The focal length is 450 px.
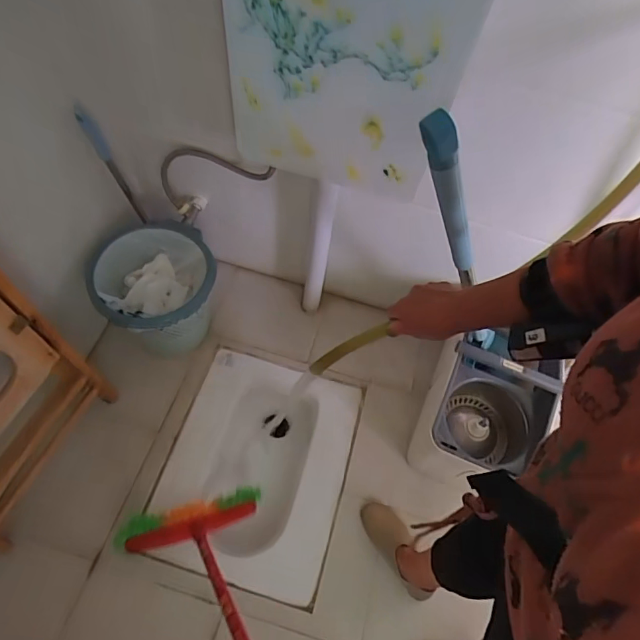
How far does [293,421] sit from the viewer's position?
1.27m

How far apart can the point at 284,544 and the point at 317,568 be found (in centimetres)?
8.7

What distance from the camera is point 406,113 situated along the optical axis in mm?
696

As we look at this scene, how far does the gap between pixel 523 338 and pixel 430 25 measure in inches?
17.19

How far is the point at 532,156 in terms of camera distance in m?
0.81

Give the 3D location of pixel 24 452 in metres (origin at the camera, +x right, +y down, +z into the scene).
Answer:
(-0.600, 0.269, 0.913)

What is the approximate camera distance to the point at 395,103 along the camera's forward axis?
2.238 feet

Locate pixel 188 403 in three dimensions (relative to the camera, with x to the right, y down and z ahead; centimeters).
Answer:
(-34.0, 21.5, 116.3)

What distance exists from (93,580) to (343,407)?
25.89 inches

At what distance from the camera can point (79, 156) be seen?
34.26 inches

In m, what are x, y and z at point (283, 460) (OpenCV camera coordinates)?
(-0.101, 0.392, 1.260)

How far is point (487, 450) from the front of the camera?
1.01m

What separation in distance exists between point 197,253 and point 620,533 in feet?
3.33

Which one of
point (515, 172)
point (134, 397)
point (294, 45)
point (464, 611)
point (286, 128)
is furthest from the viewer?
point (134, 397)

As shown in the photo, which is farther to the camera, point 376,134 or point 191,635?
point 191,635

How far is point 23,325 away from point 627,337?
2.786ft

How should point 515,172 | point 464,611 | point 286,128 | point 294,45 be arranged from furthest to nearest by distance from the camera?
point 464,611 > point 515,172 > point 286,128 > point 294,45

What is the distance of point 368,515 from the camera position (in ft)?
3.49

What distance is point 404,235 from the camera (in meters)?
1.00

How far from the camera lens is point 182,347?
46.61 inches

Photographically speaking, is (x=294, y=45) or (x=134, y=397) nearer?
(x=294, y=45)

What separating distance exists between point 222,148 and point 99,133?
0.782ft

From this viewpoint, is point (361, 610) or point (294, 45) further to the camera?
point (361, 610)
